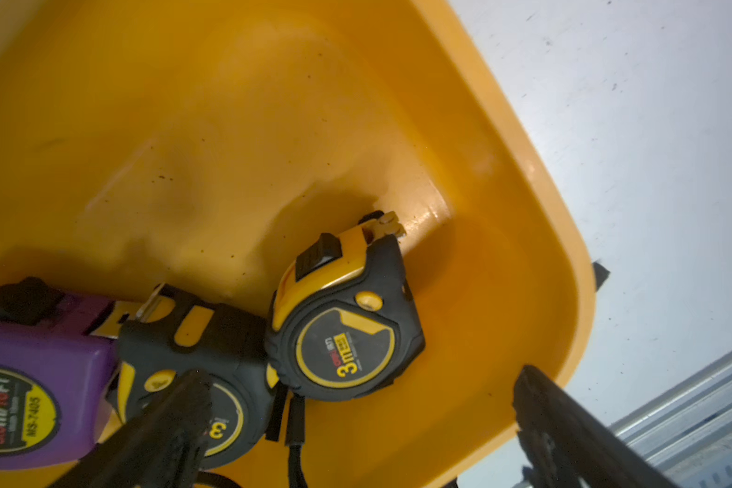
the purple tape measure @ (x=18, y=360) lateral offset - 12 cm to the left
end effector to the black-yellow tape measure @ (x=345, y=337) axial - 2 cm
